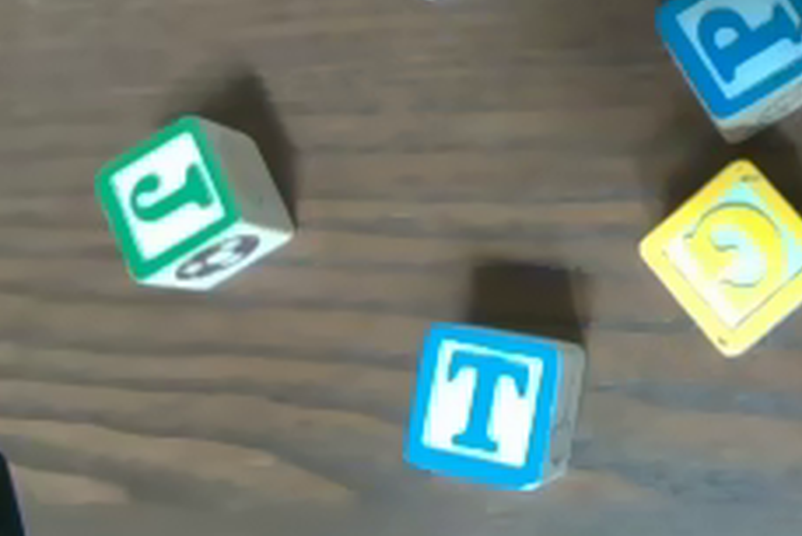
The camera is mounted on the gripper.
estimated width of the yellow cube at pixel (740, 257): 2.9 cm
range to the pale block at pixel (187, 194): 26.3 cm
